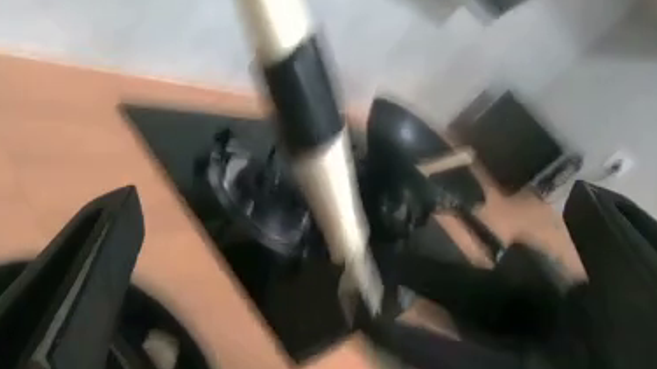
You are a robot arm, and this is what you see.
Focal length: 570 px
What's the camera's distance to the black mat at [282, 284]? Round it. 0.70 m.
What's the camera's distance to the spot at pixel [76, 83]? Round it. 0.69 m.
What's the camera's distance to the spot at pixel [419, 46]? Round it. 1.28 m.
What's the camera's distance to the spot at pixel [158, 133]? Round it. 0.73 m.
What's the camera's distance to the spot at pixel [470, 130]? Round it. 1.74 m.
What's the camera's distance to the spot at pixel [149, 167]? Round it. 0.67 m.
